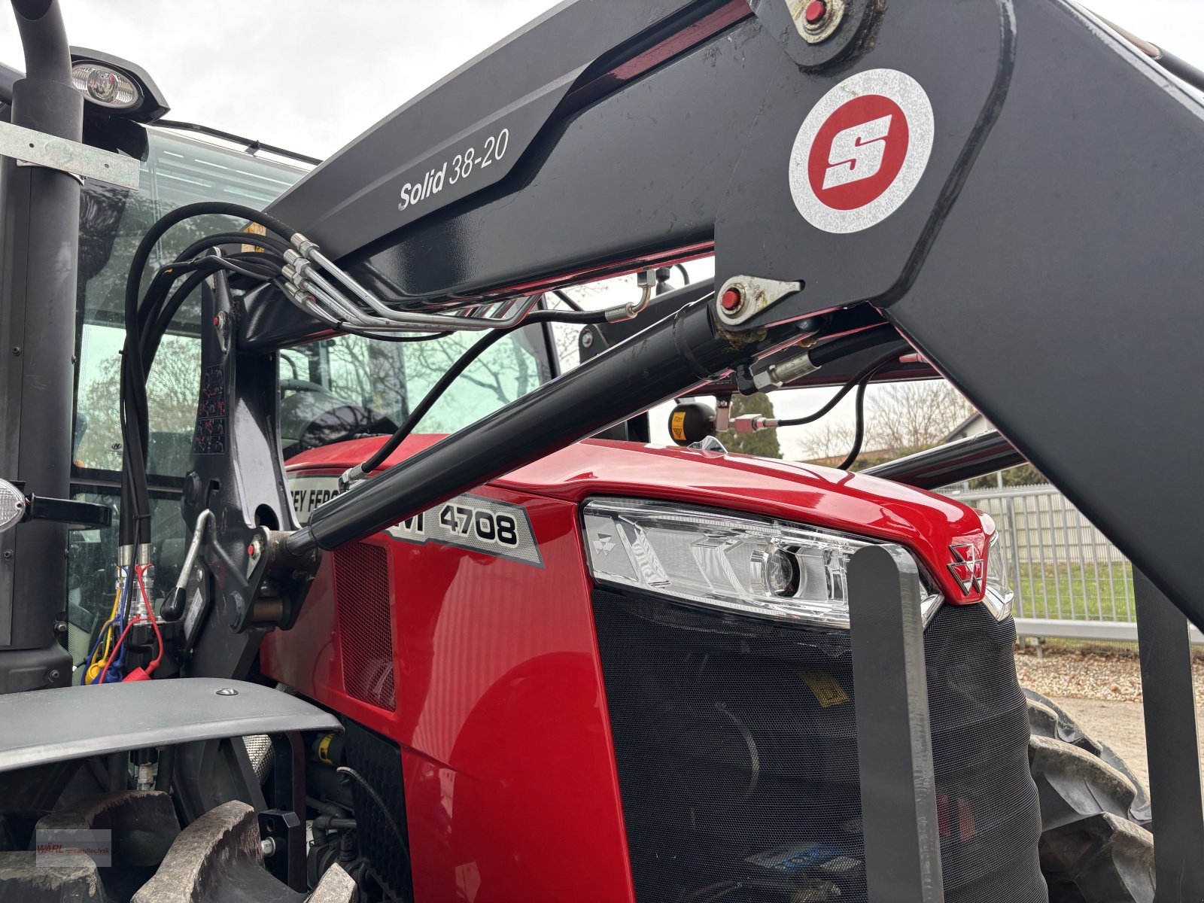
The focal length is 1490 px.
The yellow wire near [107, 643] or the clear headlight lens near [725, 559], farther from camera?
yellow wire
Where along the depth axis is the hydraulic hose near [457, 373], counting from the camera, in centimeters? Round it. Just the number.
197
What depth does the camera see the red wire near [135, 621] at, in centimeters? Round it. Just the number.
218
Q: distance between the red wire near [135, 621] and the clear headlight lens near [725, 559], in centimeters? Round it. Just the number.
95
